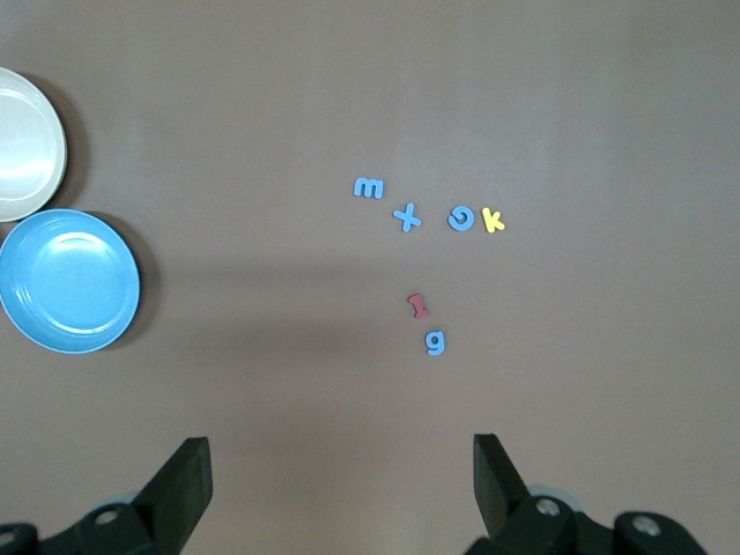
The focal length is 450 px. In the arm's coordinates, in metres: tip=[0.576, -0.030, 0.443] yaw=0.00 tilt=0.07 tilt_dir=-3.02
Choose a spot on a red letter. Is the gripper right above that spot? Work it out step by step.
Red letter: pixel (417, 306)
Going straight down, the gripper lands at: (383, 282)
Error right in the picture ≈ 0.046 m
Error up in the picture ≈ -0.034 m
Picture right, in the arm's axes = (cos(yaw), sin(yaw)) = (cos(0.00), sin(0.00)) = (1.000, 0.000)
Picture up, in the arm's axes = (-sin(yaw), cos(yaw)) = (0.000, 1.000)
Move = error right × picture right + error up × picture up = 0.046 × (1.000, 0.000) + (-0.034) × (0.000, 1.000) = (0.046, -0.034) m
Goal = tip + move = (0.576, -0.030) + (0.046, -0.034) = (0.622, -0.064) m
Length of the move = √(0.046² + (-0.034)²) = 0.057 m
Lined up (within 0.02 m)? 0.057 ≥ 0.02, so no
